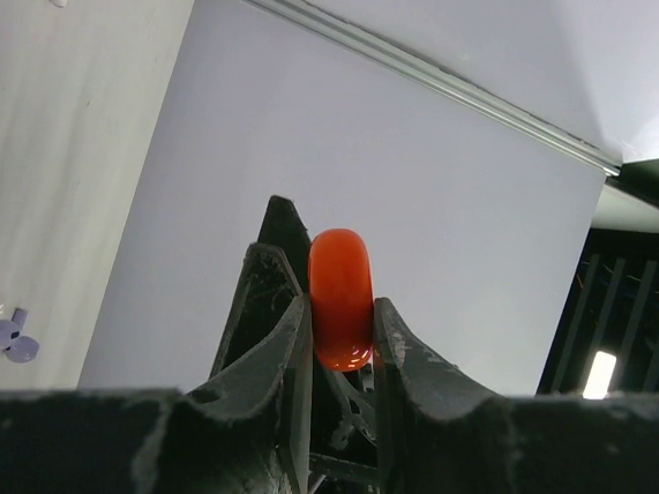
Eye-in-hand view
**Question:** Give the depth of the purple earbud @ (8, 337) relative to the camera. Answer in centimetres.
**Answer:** 22 centimetres

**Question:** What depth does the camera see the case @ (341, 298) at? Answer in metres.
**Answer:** 0.14 metres

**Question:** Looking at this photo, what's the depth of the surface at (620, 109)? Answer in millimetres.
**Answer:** 753 millimetres

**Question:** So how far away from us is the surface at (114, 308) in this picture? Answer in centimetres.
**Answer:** 72 centimetres

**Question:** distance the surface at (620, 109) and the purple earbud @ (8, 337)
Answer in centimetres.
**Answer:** 89 centimetres

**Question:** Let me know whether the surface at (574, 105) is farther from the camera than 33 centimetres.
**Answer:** Yes

